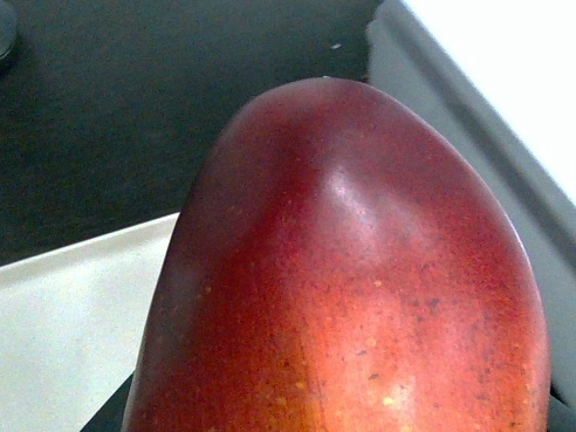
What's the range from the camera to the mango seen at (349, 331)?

2 inches.

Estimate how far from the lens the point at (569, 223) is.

6 inches.

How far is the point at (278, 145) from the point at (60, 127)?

12 inches.

